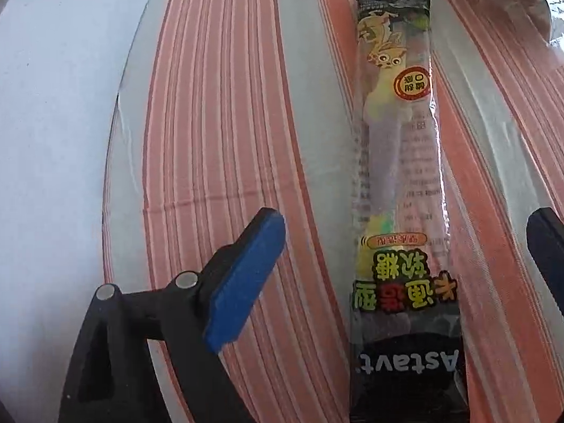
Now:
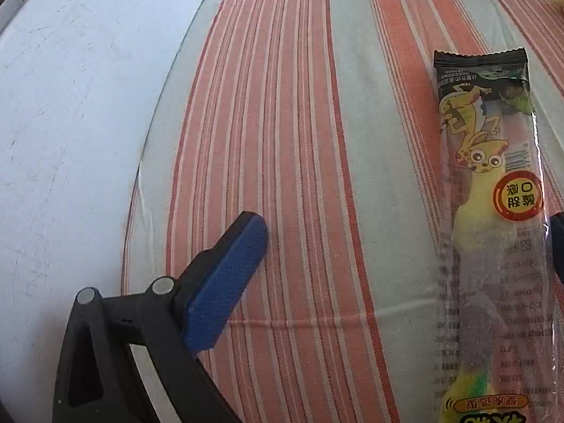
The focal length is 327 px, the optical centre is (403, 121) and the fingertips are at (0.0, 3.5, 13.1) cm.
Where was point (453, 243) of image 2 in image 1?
[363, 120]
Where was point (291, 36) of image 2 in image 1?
out of view
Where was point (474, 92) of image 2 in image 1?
[384, 16]
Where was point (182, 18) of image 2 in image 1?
out of view
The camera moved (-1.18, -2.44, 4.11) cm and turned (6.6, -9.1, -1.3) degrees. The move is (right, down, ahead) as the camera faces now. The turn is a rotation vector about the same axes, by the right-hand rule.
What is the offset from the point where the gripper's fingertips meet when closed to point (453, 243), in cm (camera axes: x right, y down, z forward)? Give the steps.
In image 1: (363, 120)
Lens distortion: small
With the camera's turn undone = (363, 120) rotated by (-6.6, 9.1, 1.3) degrees = (415, 157)
Shift in y = 157 - 243 = -86 px
Pixels from centre = 157 - 121 = 36 px
Depth = (focal length * move down - pixels from centre * move ahead) / shift = (327 * (-2.44) - 36 * 4.11) / (-86) = (-797.88 - 147.96) / (-86) = -945.84 / (-86) = 11.0 cm
Right of the camera: about 1.8 cm
Down from the camera: about 4.3 cm
From the fingertips = (right, down, depth) - fingertips = (1.8, 4.3, 11.0) - (0.0, 3.5, 13.1) = (1.8, 0.8, -2.1) cm
Is that point where the fingertips would close? yes
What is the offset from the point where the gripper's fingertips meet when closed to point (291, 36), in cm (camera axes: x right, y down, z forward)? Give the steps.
In image 1: out of view, so can't triangulate
Depth by eye: about 17.6 cm
Right of the camera: about -6.5 cm
Down from the camera: about -4.9 cm
From the fingertips = (right, down, depth) - fingertips = (-6.5, -4.9, 17.6) - (0.0, 3.5, 13.1) = (-6.5, -8.4, 4.5) cm
Is that point where the fingertips would close? no
